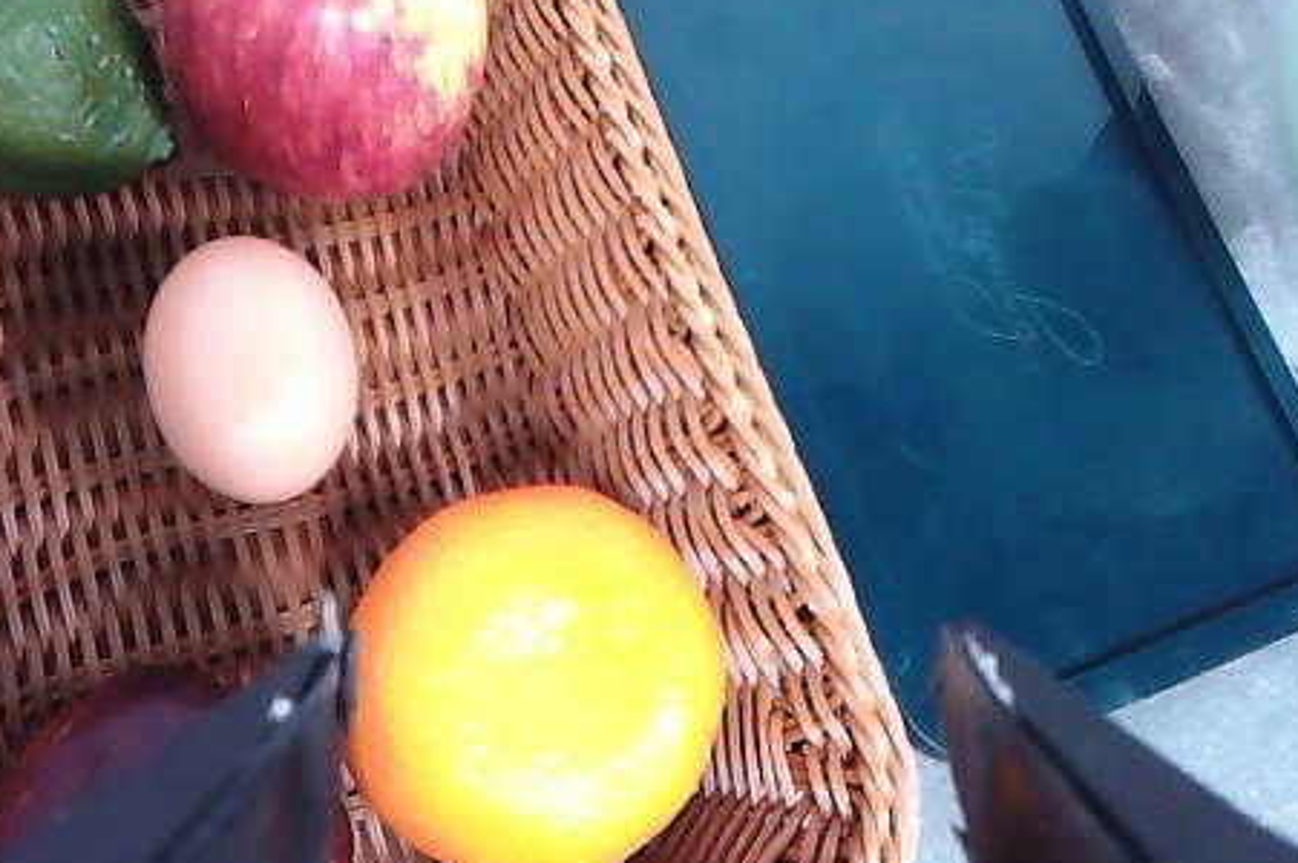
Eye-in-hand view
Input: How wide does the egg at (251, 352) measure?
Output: Probably around 4.2 centimeters.
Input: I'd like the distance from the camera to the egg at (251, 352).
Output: 27.1 centimeters from the camera.
